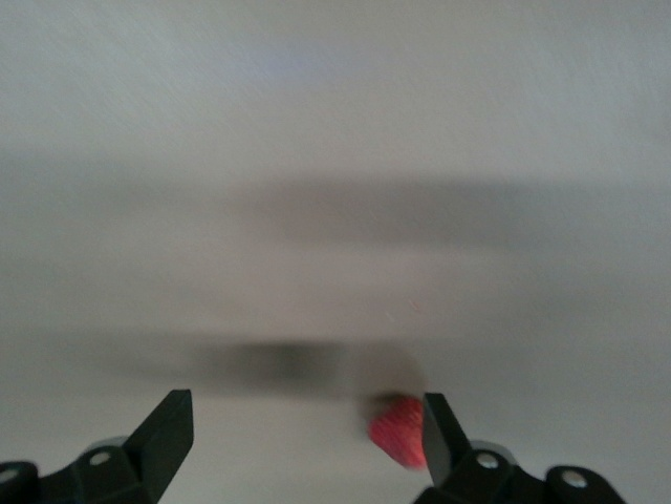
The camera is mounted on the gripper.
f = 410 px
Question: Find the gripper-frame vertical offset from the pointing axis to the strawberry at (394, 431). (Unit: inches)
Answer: down 1.3 inches

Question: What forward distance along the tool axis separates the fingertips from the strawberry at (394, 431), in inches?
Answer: 1.3 inches

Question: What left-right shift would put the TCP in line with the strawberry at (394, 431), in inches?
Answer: right 1.5 inches

